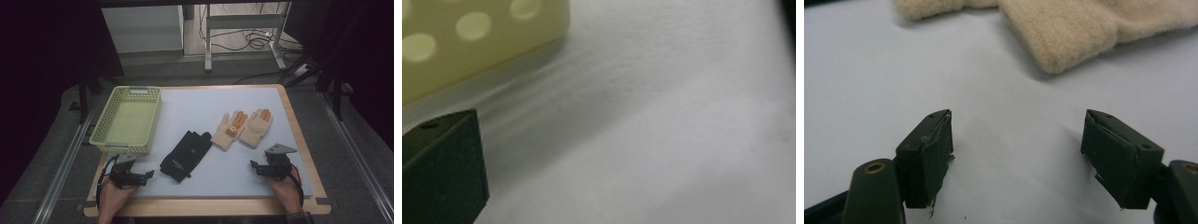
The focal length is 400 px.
What is the distance between the camera and pixel column 686, row 206?
Answer:
10.9 centimeters
What is the distance between the camera and pixel column 531, row 66?
Answer:
13.3 centimeters
What is the distance between the camera and pixel column 521, row 201?
Answer:
11.1 centimeters
